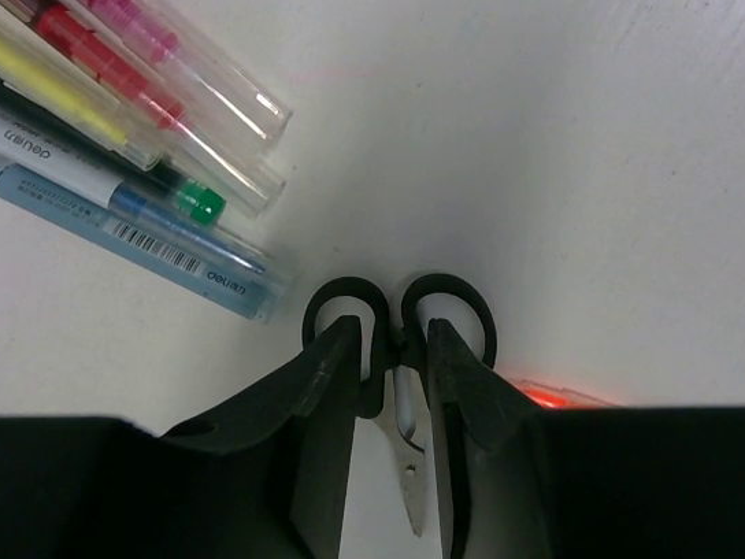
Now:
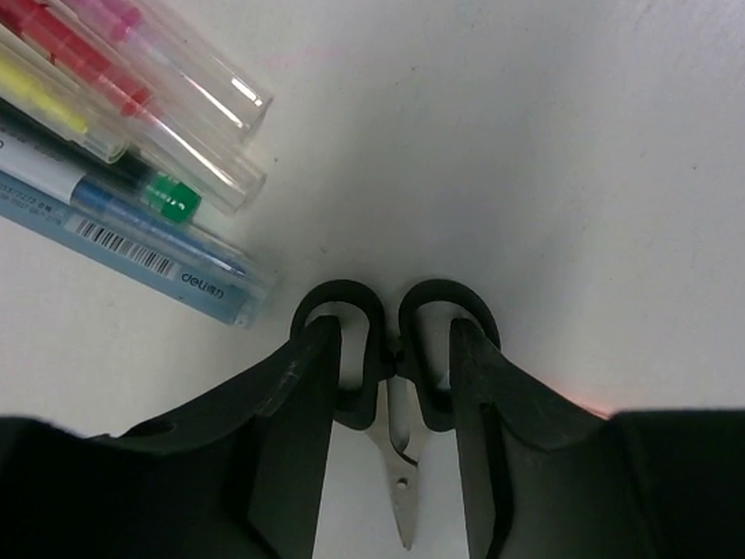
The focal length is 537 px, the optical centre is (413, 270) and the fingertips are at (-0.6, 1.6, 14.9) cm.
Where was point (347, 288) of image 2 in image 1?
[355, 285]
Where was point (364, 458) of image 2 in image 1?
[374, 446]
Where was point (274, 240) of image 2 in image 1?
[292, 240]
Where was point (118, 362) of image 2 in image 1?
[144, 356]
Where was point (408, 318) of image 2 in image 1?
[411, 310]
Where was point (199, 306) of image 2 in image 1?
[222, 301]
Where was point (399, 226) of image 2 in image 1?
[402, 226]
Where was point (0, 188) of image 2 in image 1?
[45, 194]
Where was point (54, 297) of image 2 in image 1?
[86, 295]
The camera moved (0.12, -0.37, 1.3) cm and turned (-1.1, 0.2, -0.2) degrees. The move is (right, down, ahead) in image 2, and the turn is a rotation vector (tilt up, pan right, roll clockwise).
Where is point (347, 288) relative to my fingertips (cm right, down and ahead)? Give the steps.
Same point in image 1: (355, 285)
Lens distortion: small
Corrected for the turn = (355, 285) rotated by (1.1, -0.2, 0.2) degrees = (353, 274)
Shift in y = 274 - 288 = -14 px
Pixels from centre = 274 - 270 = 4 px
Depth = (focal length * move down - pixels from centre * move ahead) / shift = (537 * (-0.37) - 4 * 1.3) / (-14) = (-198.69 - 5.2) / (-14) = -203.89 / (-14) = 14.6 cm
Right of the camera = (x - centre x) * depth / focal length = (347 - 413) * 14.6 / 537 = -1.8 cm
Down from the camera = (y - centre y) * depth / focal length = (288 - 270) * 14.6 / 537 = 0.5 cm
From the fingertips = (right, down, depth) - fingertips = (-1.8, 0.5, 14.6) - (-0.6, 1.6, 14.9) = (-1.2, -1.1, -0.3) cm
Is that point where the fingertips would close? maybe
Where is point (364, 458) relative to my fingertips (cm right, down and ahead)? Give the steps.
Same point in image 1: (374, 446)
Lens distortion: small
Corrected for the turn = (374, 446) rotated by (1.1, -0.2, 0.2) degrees = (372, 435)
Shift in y = 435 - 458 = -23 px
Pixels from centre = 435 - 270 = 165 px
Depth = (focal length * move down - pixels from centre * move ahead) / shift = (537 * (-0.37) - 165 * 1.3) / (-23) = (-198.69 - 214.5) / (-23) = -413.19 / (-23) = 18.0 cm
Right of the camera = (x - centre x) * depth / focal length = (364 - 413) * 18.0 / 537 = -1.6 cm
Down from the camera = (y - centre y) * depth / focal length = (458 - 270) * 18.0 / 537 = 6.3 cm
From the fingertips = (right, down, depth) - fingertips = (-1.6, 6.3, 18.0) - (-0.6, 1.6, 14.9) = (-1.0, 4.7, 3.1) cm
Is that point where the fingertips would close? no
